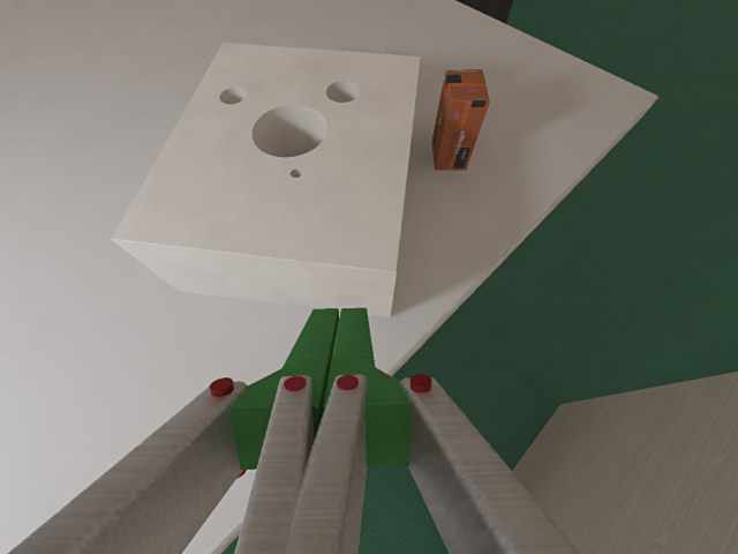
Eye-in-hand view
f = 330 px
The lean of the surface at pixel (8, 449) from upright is 90°.
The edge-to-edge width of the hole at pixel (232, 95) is 20 mm.
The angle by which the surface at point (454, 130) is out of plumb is 0°.
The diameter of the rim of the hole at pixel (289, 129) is 54 mm.
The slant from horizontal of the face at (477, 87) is 0°.
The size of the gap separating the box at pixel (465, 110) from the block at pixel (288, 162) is 21 mm.
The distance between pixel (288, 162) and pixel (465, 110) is 145 mm.
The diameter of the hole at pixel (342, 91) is 26 mm.
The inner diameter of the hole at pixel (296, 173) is 8 mm.
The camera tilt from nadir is 26°.
